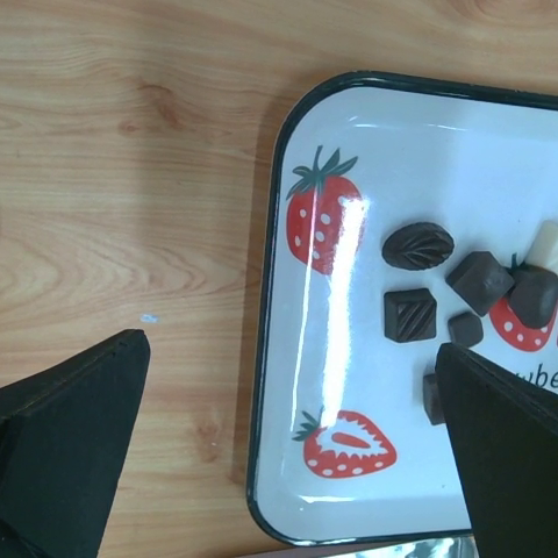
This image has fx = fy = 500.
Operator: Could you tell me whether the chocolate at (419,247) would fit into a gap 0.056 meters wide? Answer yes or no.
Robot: yes
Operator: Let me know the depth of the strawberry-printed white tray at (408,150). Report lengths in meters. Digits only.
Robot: 0.256
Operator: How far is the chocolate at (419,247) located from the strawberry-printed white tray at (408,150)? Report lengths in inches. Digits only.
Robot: 2.0
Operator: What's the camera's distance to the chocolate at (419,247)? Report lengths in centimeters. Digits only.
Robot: 26.0
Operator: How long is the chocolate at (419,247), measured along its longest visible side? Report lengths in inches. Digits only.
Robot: 1.4
